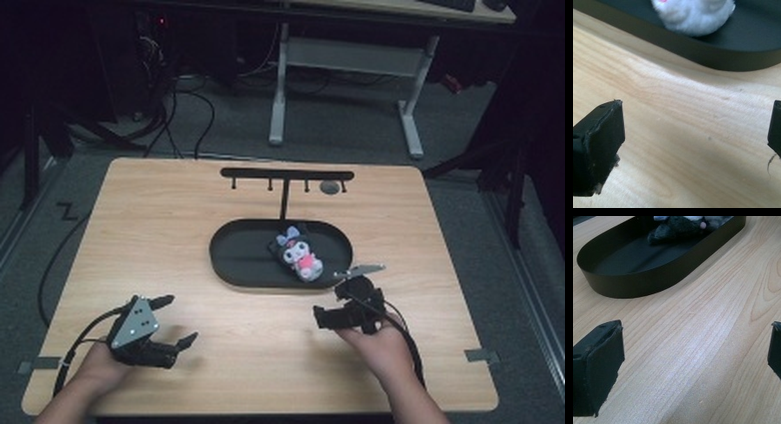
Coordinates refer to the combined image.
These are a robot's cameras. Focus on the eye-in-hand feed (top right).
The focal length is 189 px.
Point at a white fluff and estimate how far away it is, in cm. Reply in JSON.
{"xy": [694, 13], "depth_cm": 12.3}
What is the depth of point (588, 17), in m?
0.167
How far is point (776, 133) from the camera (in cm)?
9.1
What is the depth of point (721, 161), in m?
0.130
